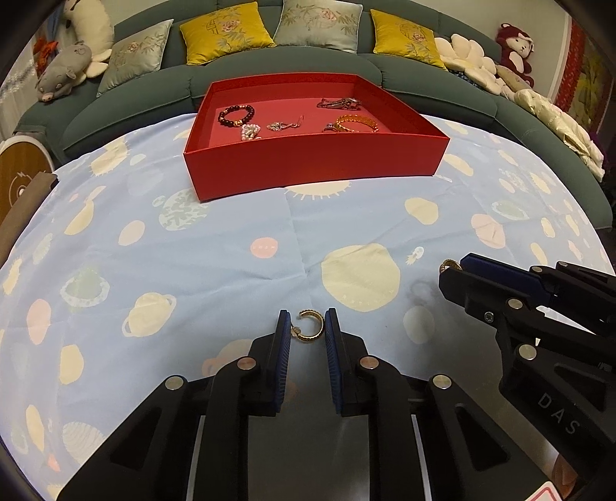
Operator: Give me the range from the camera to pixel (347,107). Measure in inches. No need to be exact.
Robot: approximately 12 inches
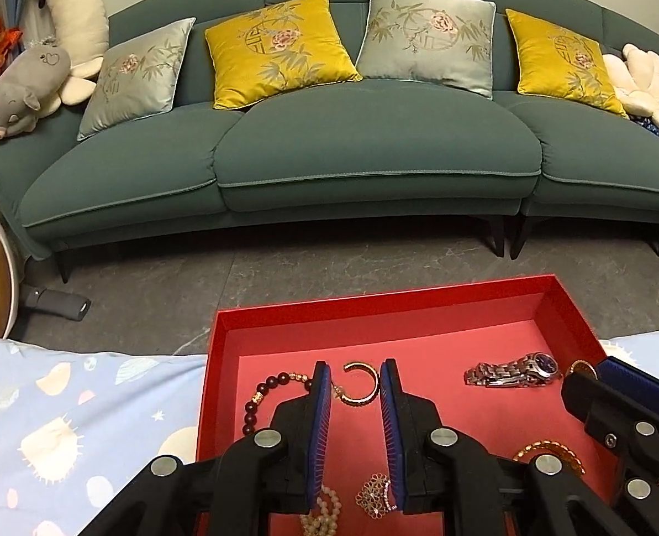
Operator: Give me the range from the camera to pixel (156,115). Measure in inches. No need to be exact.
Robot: approximately 34 inches
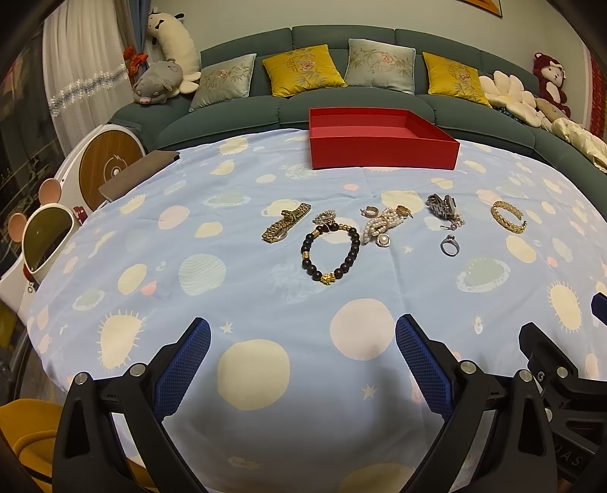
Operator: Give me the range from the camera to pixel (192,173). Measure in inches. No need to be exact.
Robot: approximately 15 inches
